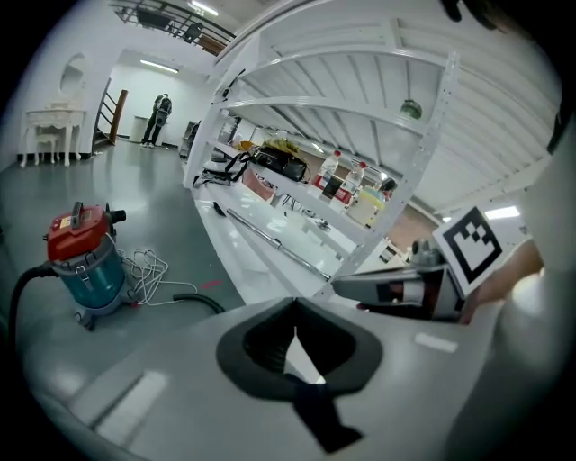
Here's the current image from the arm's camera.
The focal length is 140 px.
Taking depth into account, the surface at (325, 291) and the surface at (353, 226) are 0.271 meters apart.
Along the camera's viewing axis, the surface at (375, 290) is 0.123 meters out.
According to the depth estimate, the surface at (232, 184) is 1.437 meters from the camera.
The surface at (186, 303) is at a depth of 0.568 meters.
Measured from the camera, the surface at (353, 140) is 0.754 meters away.
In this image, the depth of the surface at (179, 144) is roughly 3.334 meters.
